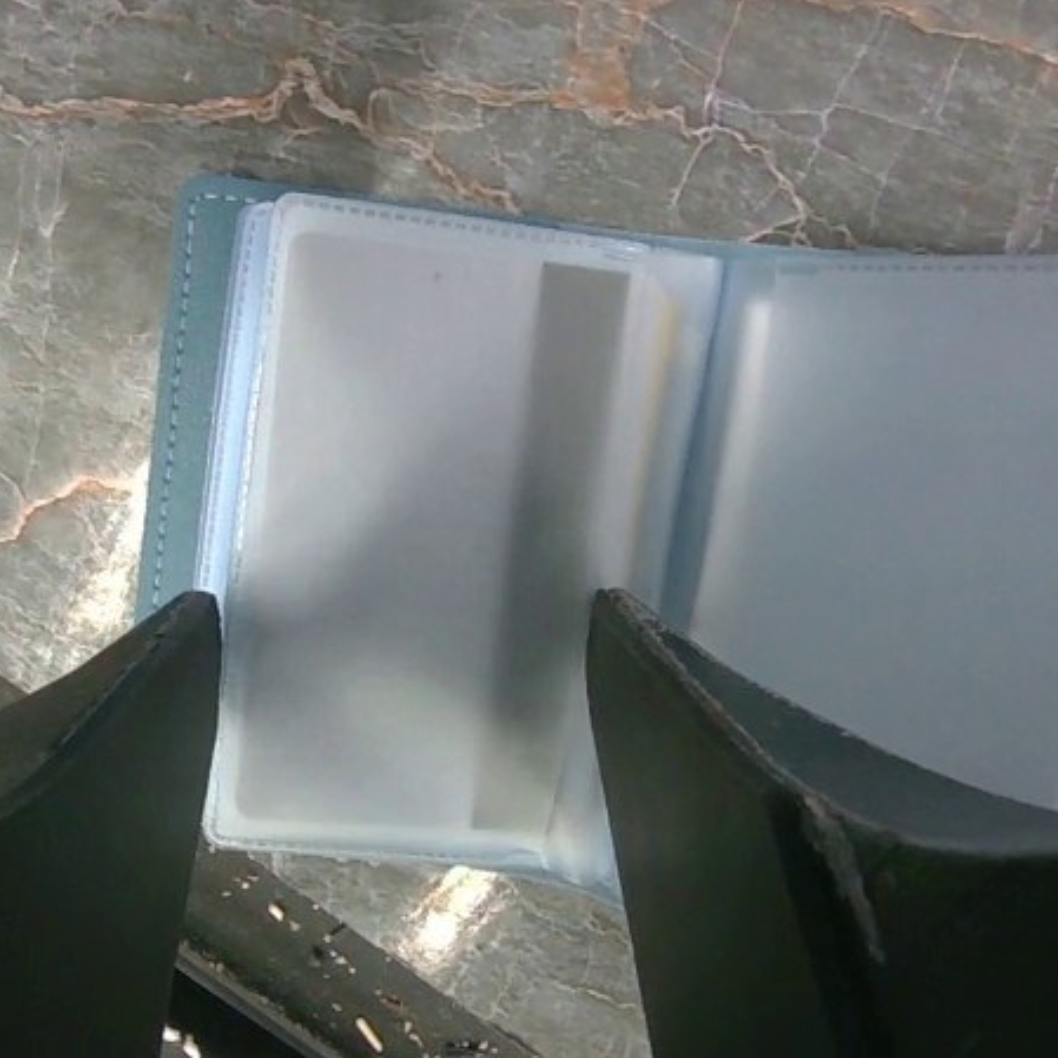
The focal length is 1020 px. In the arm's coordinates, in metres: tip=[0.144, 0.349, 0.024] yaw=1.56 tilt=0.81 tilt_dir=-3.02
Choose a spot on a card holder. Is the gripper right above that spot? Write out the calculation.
Card holder: at (448, 741)
Spot straight below the gripper: (404, 613)
Error right in the picture ≈ 0.007 m
Error up in the picture ≈ -0.020 m
Picture right, in the arm's axes = (cos(yaw), sin(yaw)) = (cos(1.56), sin(1.56)) = (0.011, 1.000)
Picture up, in the arm's axes = (-sin(yaw), cos(yaw)) = (-1.000, 0.011)
Move = error right * picture right + error up * picture up = 0.007 * (0.011, 1.000) + (-0.020) * (-1.000, 0.011) = (0.020, 0.007) m
Target = tip + move = (0.144, 0.349) + (0.020, 0.007) = (0.164, 0.356) m
Distance to move = sqrt(0.020^2 + 0.007^2) = 0.021 m
Lined up (within 0.02 m)? 0.021 >= 0.02, so no
